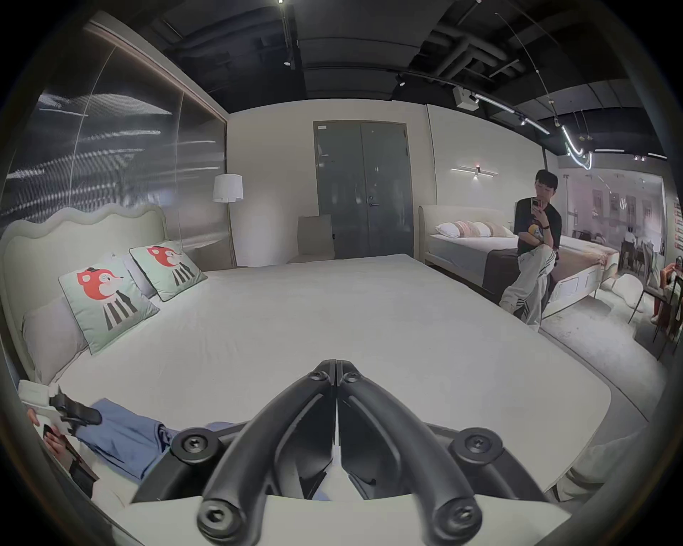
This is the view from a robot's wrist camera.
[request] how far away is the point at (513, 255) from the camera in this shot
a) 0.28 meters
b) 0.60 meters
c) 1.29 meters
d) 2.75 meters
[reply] c
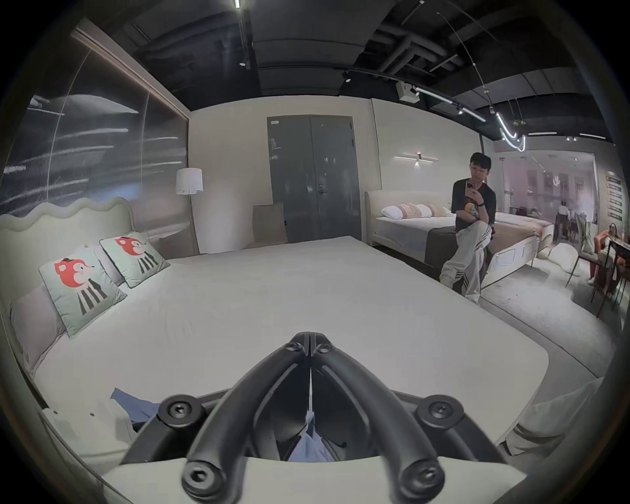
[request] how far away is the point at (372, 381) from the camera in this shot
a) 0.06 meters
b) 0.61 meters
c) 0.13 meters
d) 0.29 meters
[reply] a
